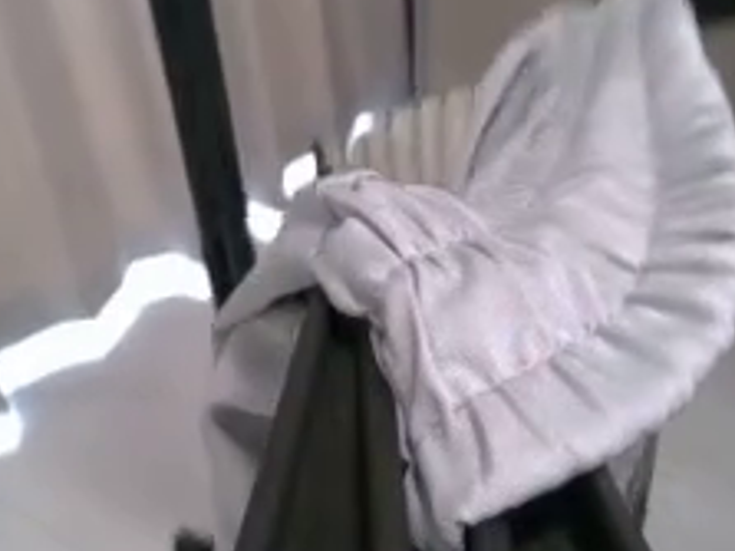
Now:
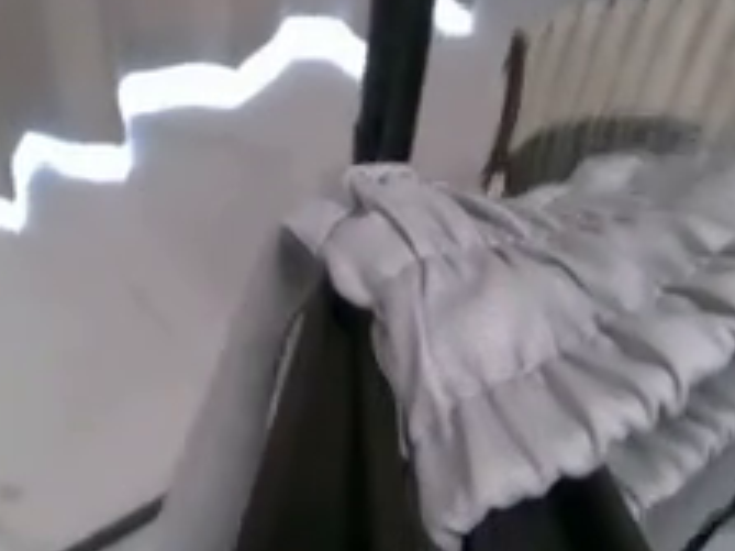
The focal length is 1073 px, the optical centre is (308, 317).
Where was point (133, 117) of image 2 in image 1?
[13, 390]
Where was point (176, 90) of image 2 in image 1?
[46, 354]
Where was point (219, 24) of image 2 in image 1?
[67, 283]
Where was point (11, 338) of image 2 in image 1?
out of view
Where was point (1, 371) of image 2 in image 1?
out of view
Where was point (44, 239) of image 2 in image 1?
out of view
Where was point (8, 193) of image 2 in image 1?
out of view
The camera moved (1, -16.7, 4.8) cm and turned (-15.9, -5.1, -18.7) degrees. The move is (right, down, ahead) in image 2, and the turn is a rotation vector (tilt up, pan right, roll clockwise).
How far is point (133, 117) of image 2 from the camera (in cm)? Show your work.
Same point in image 1: (13, 390)
Lens distortion: small
Without the rotation = (13, 390) rotated by (15.9, 5.1, 18.7) degrees = (146, 10)
Disparity in y = 10 - 117 = -107 px
Pixels from centre = 10 - 317 = -307 px
Depth = (focal length * move down - pixels from centre * move ahead) / disparity = (1073 * (-16.7) - (-307) * 4.8) / (-107) = (-17919.1 - (-1473.6)) / (-107) = -16445.5 / (-107) = 153.7 cm
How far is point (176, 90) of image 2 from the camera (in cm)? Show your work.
Same point in image 1: (46, 354)
Lens distortion: small
Without the rotation = (46, 354) rotated by (15.9, 5.1, 18.7) degrees = (187, -16)
Disparity in y = -16 - 90 = -106 px
Pixels from centre = -16 - 317 = -333 px
Depth = (focal length * move down - pixels from centre * move ahead) / disparity = (1073 * (-16.7) - (-333) * 4.8) / (-106) = (-17919.1 - (-1598.4)) / (-106) = -16320.7 / (-106) = 154.0 cm
